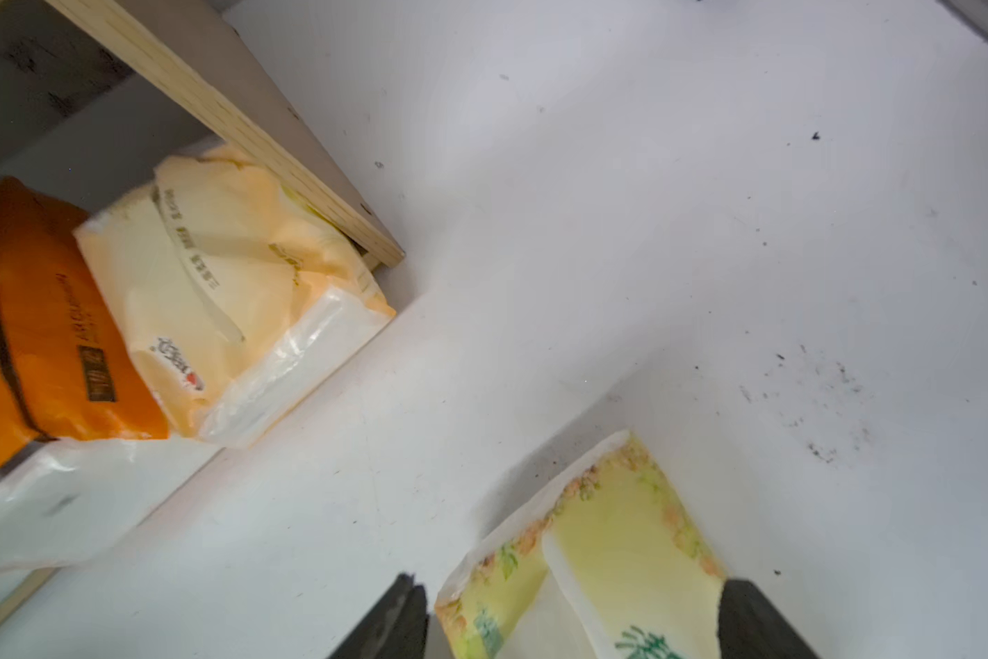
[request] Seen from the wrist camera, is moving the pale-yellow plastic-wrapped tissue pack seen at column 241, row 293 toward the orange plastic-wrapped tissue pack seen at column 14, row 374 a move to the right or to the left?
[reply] left
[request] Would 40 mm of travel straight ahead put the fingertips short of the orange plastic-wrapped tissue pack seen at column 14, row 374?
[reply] yes
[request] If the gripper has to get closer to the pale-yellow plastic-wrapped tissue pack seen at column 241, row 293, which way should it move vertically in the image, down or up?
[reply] up
